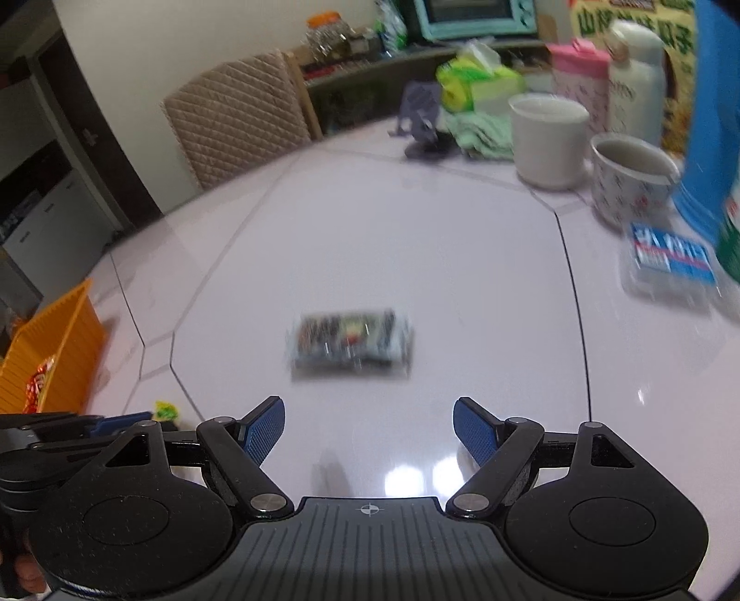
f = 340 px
What depth does the camera see point (531, 515) at (mm)?
50
Of point (554, 207) and point (551, 329), which lies nearer to the camera?
point (551, 329)
How far is point (637, 391) from where the picture was taken (mm)?
172
Tell me if point (196, 352) is nearer to the camera than 100 mm.
no
Looking at this photo, is point (610, 359) or point (354, 185) farther from where the picture was taken?
point (354, 185)
How far are point (637, 391) and point (196, 352) from each other (mm)?
358
Please estimate how far point (354, 185) lies from point (610, 359). [mm]
345
